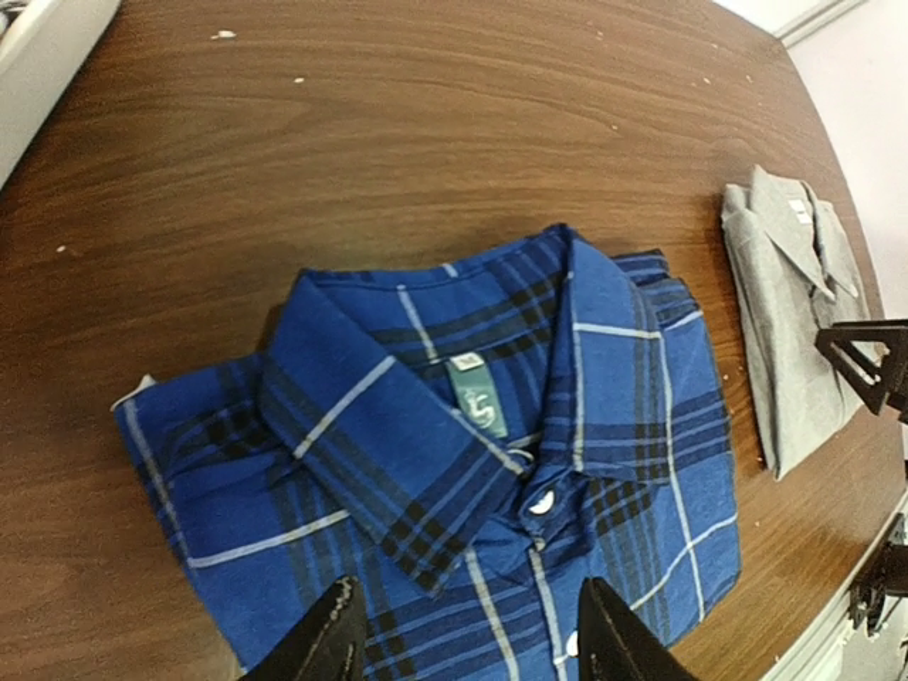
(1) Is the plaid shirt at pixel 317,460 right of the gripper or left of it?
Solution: From what I can see, left.
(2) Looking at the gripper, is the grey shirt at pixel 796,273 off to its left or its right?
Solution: Hmm, right.
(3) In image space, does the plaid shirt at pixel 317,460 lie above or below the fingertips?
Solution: The plaid shirt at pixel 317,460 appears above the fingertips in the photo.
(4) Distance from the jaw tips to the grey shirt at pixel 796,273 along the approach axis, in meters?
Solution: 0.254 m from the fingertips.
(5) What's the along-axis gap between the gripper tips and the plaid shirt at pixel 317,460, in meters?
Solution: It's 0.062 m.
